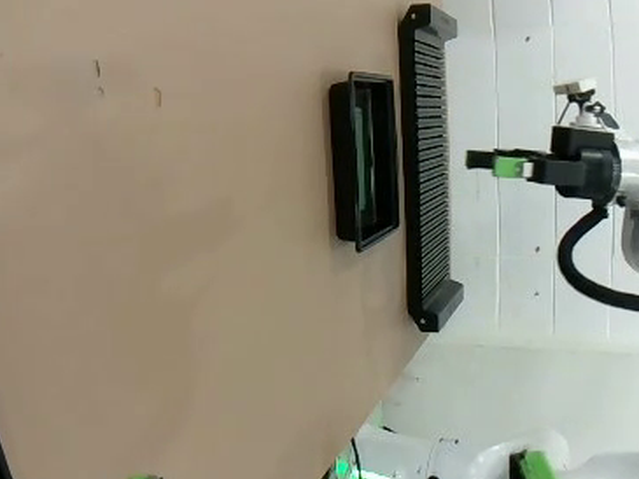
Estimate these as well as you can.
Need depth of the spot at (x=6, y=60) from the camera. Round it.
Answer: ~28 cm
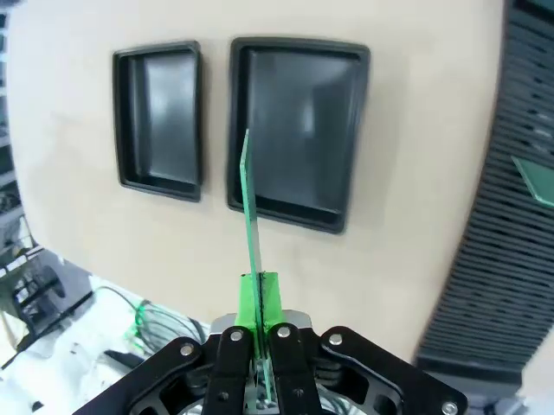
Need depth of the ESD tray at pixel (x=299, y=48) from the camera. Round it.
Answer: ~27 cm
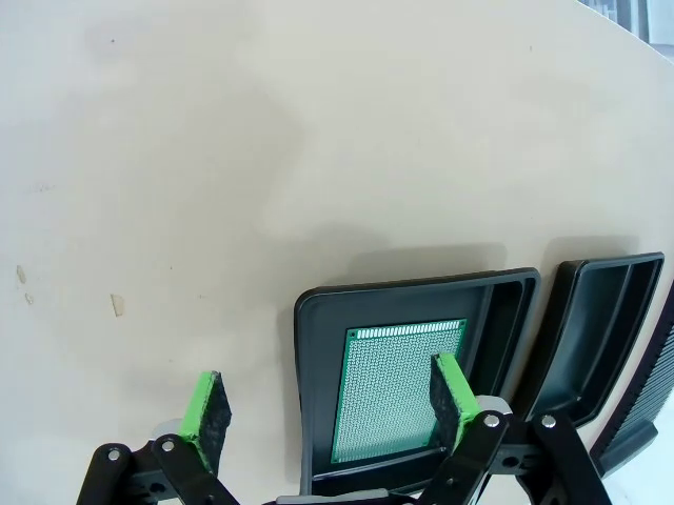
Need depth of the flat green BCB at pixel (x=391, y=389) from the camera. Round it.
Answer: ~23 cm
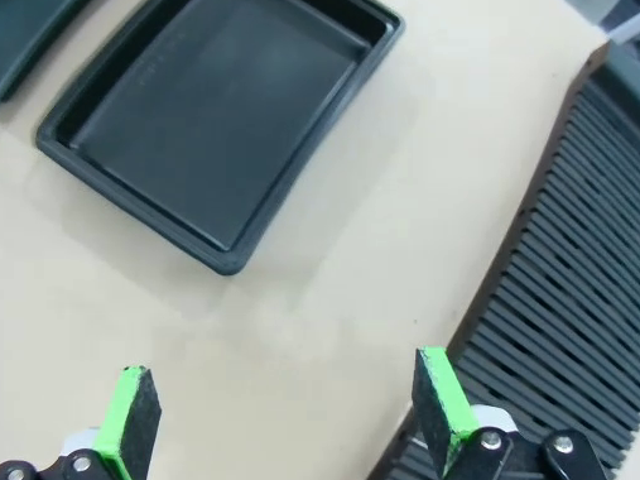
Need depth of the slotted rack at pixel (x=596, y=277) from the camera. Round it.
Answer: ~27 cm
